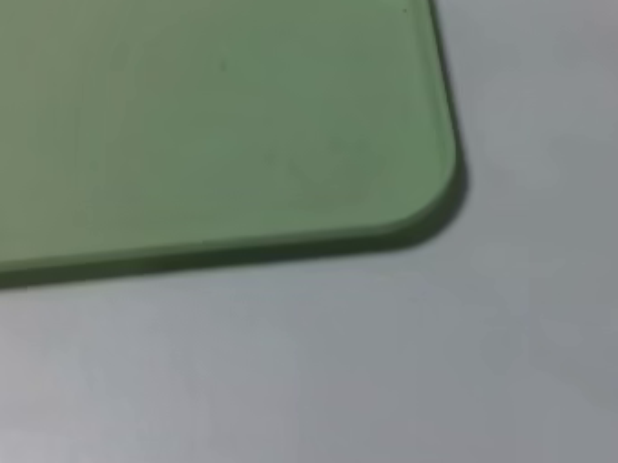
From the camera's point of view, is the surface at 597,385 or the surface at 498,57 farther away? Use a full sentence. Depth comparison of the surface at 498,57 and the surface at 597,385: the farther is the surface at 498,57.
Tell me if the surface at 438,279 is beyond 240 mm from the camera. Yes.
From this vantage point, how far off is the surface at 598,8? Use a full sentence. From the look of it, the surface at 598,8 is 454 mm from the camera.
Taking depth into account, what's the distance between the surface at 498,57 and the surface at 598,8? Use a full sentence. Going straight from the surface at 498,57 to the surface at 598,8 covers 50 mm.
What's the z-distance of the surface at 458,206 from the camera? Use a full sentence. The depth of the surface at 458,206 is 414 mm.
